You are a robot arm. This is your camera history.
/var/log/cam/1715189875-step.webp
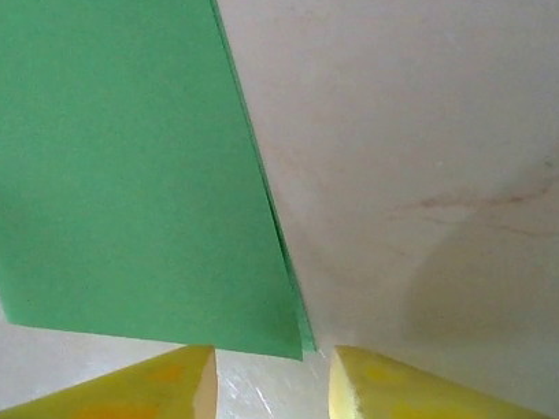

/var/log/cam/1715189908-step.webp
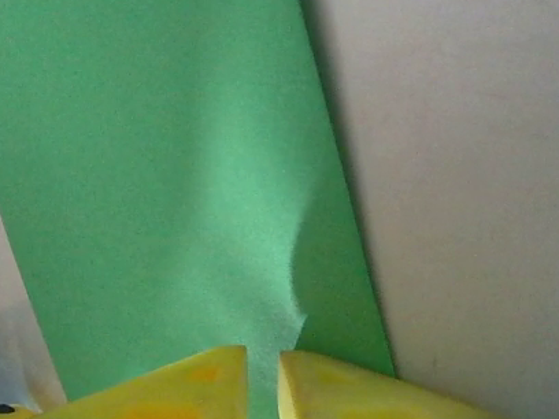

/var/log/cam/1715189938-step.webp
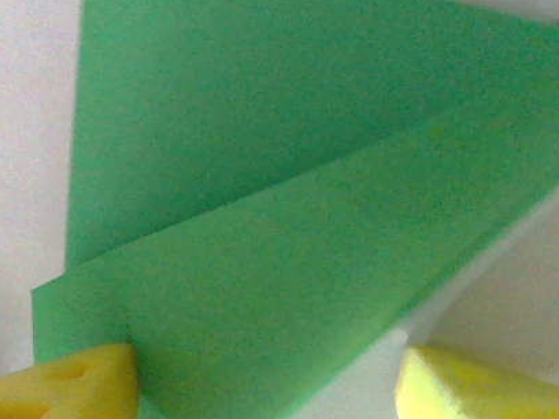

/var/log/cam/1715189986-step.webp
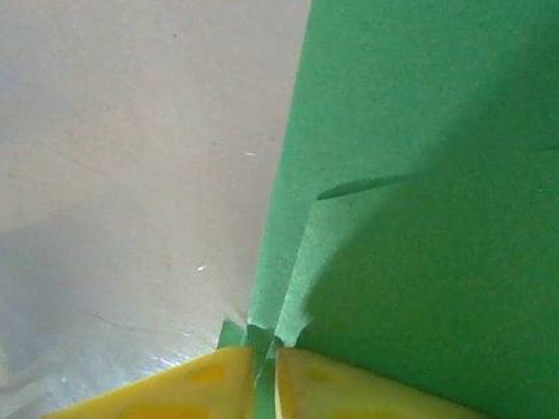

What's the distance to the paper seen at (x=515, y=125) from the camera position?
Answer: 5.3 cm
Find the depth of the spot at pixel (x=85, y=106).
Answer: 10.7 cm
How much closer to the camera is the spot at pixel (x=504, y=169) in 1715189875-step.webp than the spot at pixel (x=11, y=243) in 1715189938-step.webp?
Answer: 5.0 cm
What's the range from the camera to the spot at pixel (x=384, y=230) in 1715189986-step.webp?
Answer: 6.9 cm
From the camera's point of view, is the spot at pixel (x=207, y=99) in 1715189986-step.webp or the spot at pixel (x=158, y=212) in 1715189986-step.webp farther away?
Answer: the spot at pixel (x=158, y=212) in 1715189986-step.webp
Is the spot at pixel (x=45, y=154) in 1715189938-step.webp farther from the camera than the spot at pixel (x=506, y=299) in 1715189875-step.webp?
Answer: yes
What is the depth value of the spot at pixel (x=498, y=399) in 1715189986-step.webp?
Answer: 6.7 cm
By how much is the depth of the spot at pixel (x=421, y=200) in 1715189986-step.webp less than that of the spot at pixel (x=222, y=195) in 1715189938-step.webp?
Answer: 2.9 cm
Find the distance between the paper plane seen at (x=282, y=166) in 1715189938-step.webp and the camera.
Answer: 8.6 cm
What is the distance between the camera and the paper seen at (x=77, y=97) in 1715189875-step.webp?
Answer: 10.6 cm
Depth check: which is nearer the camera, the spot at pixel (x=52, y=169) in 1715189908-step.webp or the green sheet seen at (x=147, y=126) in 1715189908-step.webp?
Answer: the green sheet seen at (x=147, y=126) in 1715189908-step.webp
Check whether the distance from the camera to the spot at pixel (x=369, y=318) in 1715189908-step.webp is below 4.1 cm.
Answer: no
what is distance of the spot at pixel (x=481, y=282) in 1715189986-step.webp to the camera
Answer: 6.2 cm
